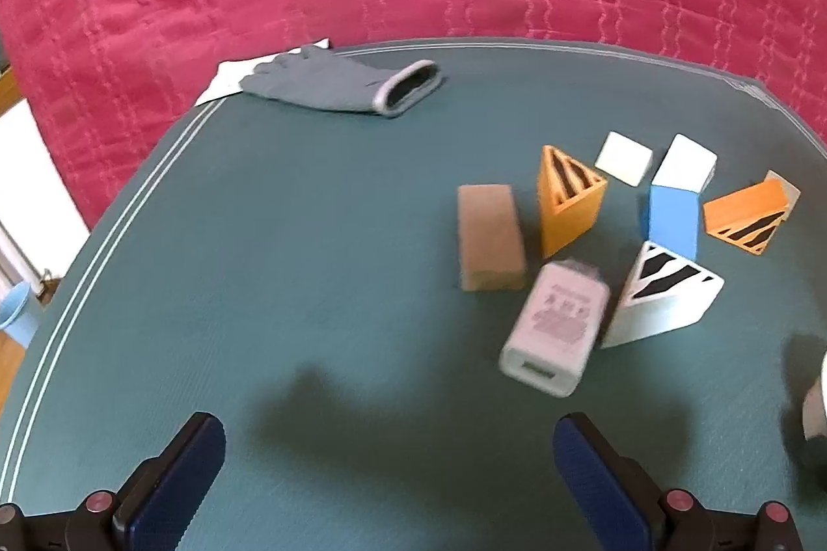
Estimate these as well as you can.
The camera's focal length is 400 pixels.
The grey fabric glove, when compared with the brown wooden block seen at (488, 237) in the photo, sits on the left.
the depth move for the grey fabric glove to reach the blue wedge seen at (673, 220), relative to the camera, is closer
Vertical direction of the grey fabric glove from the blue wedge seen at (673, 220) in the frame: up
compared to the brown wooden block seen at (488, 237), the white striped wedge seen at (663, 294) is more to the right in this shot.
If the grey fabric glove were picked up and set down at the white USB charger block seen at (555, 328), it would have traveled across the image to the right.
